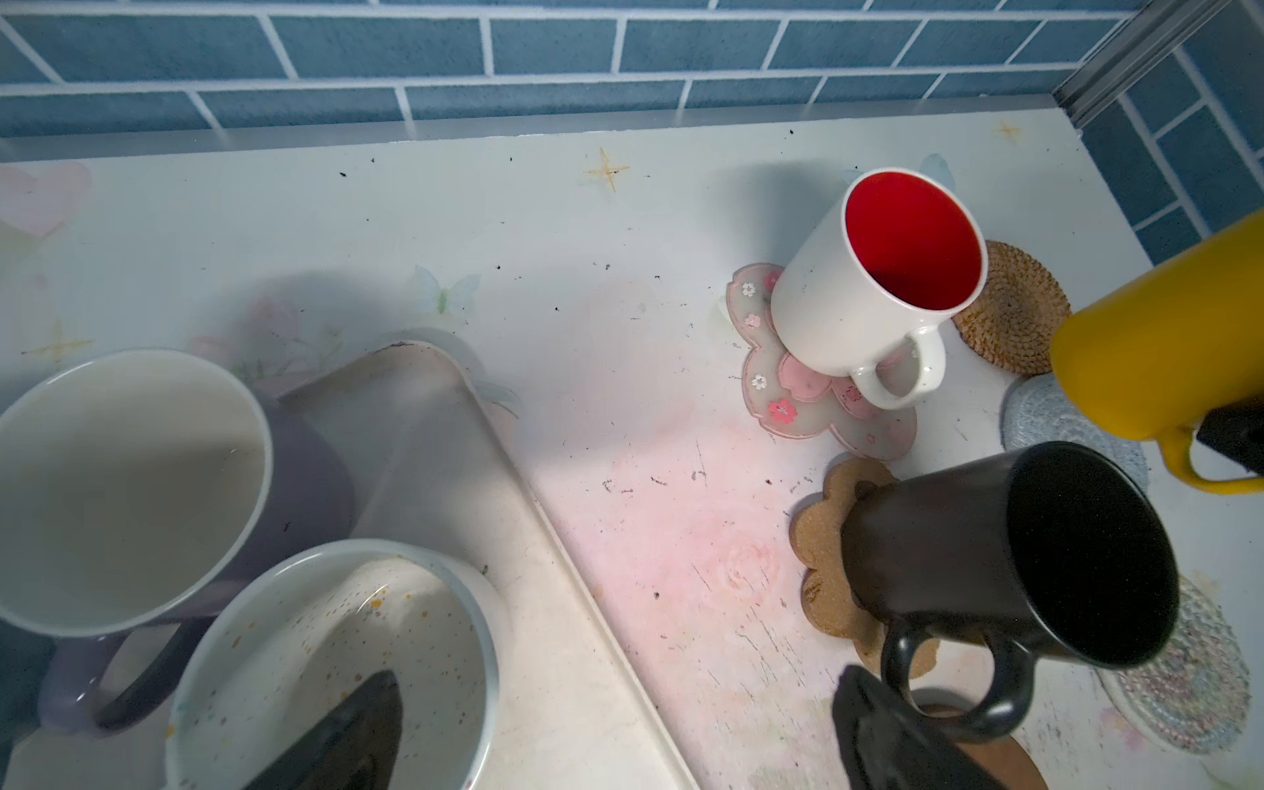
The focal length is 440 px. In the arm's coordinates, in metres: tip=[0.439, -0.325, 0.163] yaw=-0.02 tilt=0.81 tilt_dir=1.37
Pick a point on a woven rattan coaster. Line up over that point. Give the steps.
Woven rattan coaster: at (1011, 322)
Going straight down, the gripper lands at: (566, 616)
Offset right in the image ~ 0.328 m
Offset up in the image ~ 0.190 m
Image right, in the arm's axes = (cos(yaw), sin(yaw)) = (cos(-0.02), sin(-0.02)) = (1.000, -0.020)
Image up, in the arm's axes = (-sin(yaw), cos(yaw)) = (0.020, 1.000)
Move = offset right * image right + offset up * image up = 0.328 * (1.000, -0.020) + 0.190 * (0.020, 1.000) = (0.332, 0.183) m
Goal = tip + move = (0.439, -0.325) + (0.332, 0.183) = (0.771, -0.142) m
Length of the move = sqrt(0.332**2 + 0.183**2) = 0.379 m
Lined up already (within 0.02 m)? 0.379 >= 0.02, so no
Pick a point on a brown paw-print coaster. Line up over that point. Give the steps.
Brown paw-print coaster: at (831, 610)
Going straight down, the gripper lands at: (566, 616)
Offset right in the image ~ 0.150 m
Offset up in the image ~ 0.001 m
Image right, in the arm's axes = (cos(yaw), sin(yaw)) = (cos(-0.02), sin(-0.02)) = (1.000, -0.020)
Image up, in the arm's axes = (-sin(yaw), cos(yaw)) = (0.020, 1.000)
Move = offset right * image right + offset up * image up = 0.150 * (1.000, -0.020) + 0.001 * (0.020, 1.000) = (0.150, -0.002) m
Goal = tip + move = (0.439, -0.325) + (0.150, -0.002) = (0.589, -0.327) m
Length of the move = sqrt(0.150**2 + (-0.002)**2) = 0.150 m
Lined up already (within 0.02 m)? 0.150 >= 0.02, so no
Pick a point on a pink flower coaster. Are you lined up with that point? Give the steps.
Pink flower coaster: at (800, 401)
Going straight down, the gripper lands at: (566, 616)
Offset right in the image ~ 0.148 m
Offset up in the image ~ 0.119 m
Image right, in the arm's axes = (cos(yaw), sin(yaw)) = (cos(-0.02), sin(-0.02)) = (1.000, -0.020)
Image up, in the arm's axes = (-sin(yaw), cos(yaw)) = (0.020, 1.000)
Move = offset right * image right + offset up * image up = 0.148 * (1.000, -0.020) + 0.119 * (0.020, 1.000) = (0.150, 0.116) m
Goal = tip + move = (0.439, -0.325) + (0.150, 0.116) = (0.589, -0.209) m
Length of the move = sqrt(0.150**2 + 0.116**2) = 0.190 m
Lined up (within 0.02 m)? 0.190 >= 0.02, so no
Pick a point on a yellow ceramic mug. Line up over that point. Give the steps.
Yellow ceramic mug: at (1139, 355)
Going straight down, the gripper lands at: (566, 616)
Offset right in the image ~ 0.292 m
Offset up in the image ~ 0.123 m
Image right, in the arm's axes = (cos(yaw), sin(yaw)) = (cos(-0.02), sin(-0.02)) = (1.000, -0.020)
Image up, in the arm's axes = (-sin(yaw), cos(yaw)) = (0.020, 1.000)
Move = offset right * image right + offset up * image up = 0.292 * (1.000, -0.020) + 0.123 * (0.020, 1.000) = (0.294, 0.117) m
Goal = tip + move = (0.439, -0.325) + (0.294, 0.117) = (0.733, -0.208) m
Length of the move = sqrt(0.294**2 + 0.117**2) = 0.316 m
Lined up already (within 0.02 m)? 0.316 >= 0.02, so no
